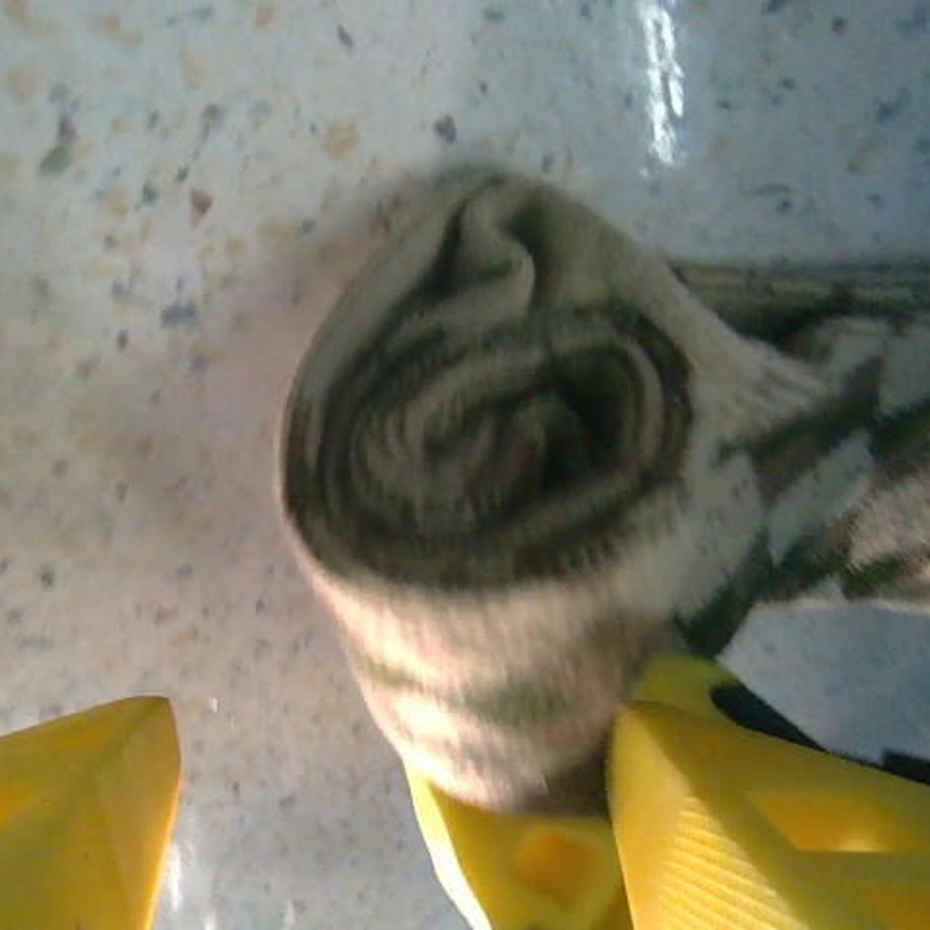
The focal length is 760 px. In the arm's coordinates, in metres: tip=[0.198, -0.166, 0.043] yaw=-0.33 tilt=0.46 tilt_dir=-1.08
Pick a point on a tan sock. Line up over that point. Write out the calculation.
Tan sock: pixel (496, 446)
Where the gripper would land: (312, 536)
Error right in the image ≈ 0.018 m
Error up in the image ≈ 0.031 m
Image right, in the arm's axes = (cos(yaw), sin(yaw)) = (cos(-0.33), sin(-0.33)) = (0.946, -0.324)
Image up, in the arm's axes = (-sin(yaw), cos(yaw)) = (0.324, 0.946)
Move = error right × image right + error up × image up = 0.018 × (0.946, -0.324) + 0.031 × (0.324, 0.946) = (0.027, 0.023) m
Goal = tip + move = (0.198, -0.166) + (0.027, 0.023) = (0.225, -0.143) m
Distance to move = √(0.027² + 0.023²) = 0.035 m
Lined up already (within 0.02 m)? 0.035 ≥ 0.02, so no
